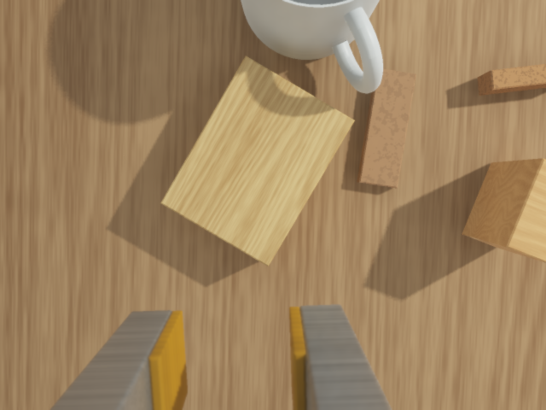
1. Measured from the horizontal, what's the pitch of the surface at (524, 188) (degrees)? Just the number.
90
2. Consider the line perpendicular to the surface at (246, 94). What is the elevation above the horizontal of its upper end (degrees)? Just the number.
90
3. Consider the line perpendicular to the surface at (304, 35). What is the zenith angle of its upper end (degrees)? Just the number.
90
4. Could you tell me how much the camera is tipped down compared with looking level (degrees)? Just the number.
87
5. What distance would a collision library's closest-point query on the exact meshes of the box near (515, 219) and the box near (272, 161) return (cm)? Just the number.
9.6
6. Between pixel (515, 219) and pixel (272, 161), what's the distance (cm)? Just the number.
13.6
